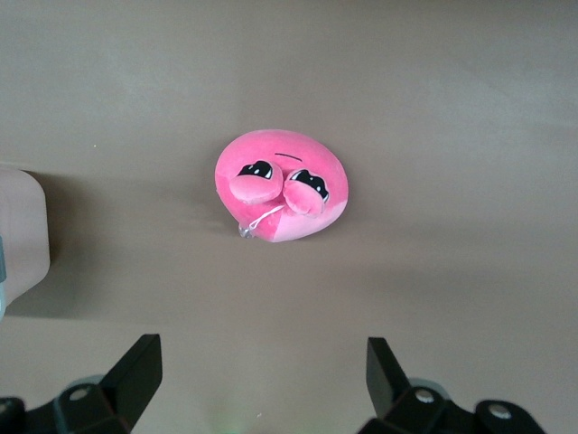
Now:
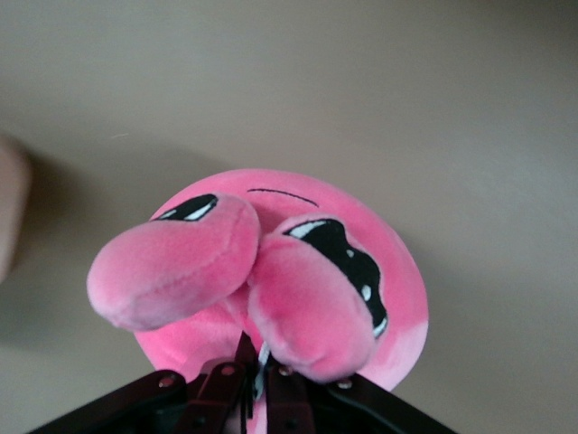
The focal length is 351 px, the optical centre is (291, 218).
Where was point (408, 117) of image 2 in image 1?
[281, 74]
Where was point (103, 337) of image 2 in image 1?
[130, 288]
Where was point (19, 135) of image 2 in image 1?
[38, 164]
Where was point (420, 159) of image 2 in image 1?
[299, 100]
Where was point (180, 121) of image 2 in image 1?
[135, 123]
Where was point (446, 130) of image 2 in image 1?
[309, 75]
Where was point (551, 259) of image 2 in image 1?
[417, 142]
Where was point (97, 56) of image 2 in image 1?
[71, 97]
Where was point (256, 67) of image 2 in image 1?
[172, 73]
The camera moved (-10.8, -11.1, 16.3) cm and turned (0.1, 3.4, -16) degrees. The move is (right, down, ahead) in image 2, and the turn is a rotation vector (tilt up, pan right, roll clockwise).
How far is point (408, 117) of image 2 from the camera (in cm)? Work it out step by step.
Match in image 1: (281, 74)
Lens distortion: small
Without the rotation = (281, 74) rotated by (-0.1, -3.4, 16) degrees = (300, 75)
Shift in x = 300 - 408 = -108 px
Pixels from centre = 300 - 291 = 9 px
Depth = (focal length × move right - pixels from centre × move ahead) / shift = (351 × (-10.8) - 9 × 16.3) / (-108) = (-3790.8 - 146.7) / (-108) = -3937.5 / (-108) = 36.5 cm
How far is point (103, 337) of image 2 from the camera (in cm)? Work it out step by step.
Match in image 1: (130, 288)
Lens distortion: small
Without the rotation = (130, 288) rotated by (-0.1, -3.4, 16) degrees = (90, 239)
Shift in y = 239 - 337 = -98 px
Pixels from centre = 239 - 218 = 21 px
Depth = (focal length × move down - pixels from centre × move ahead) / shift = (351 × (-11.1) - 21 × 16.3) / (-98) = (-3896.1 - 342.3) / (-98) = -4238.4 / (-98) = 43.2 cm
